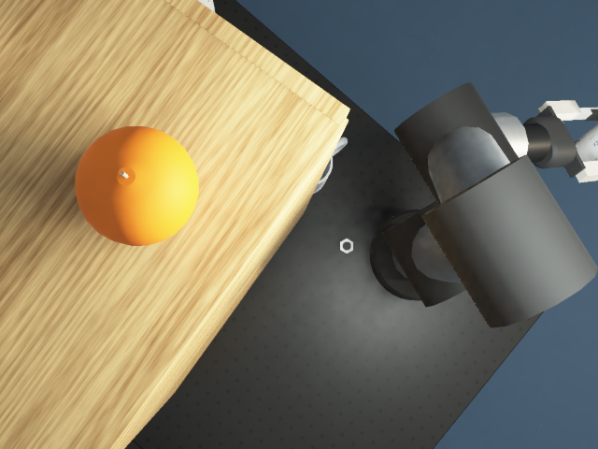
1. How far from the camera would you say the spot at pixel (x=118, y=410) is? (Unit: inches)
15.3 in
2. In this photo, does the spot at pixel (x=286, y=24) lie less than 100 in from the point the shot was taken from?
Yes
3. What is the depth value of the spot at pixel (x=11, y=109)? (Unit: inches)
15.9 in
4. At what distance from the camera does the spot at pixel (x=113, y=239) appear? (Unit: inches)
14.2 in
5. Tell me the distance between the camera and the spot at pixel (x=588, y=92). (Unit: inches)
64.5 in
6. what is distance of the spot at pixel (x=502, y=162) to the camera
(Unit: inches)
22.9 in
